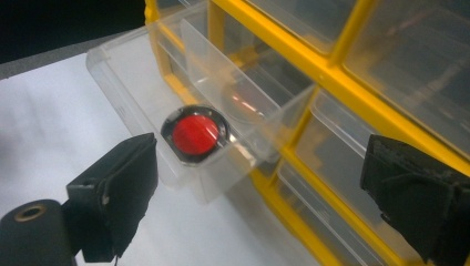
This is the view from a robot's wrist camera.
[INFO] the red disc physical width (meters): 0.041
[INFO] depth reading for the red disc (meters): 0.217
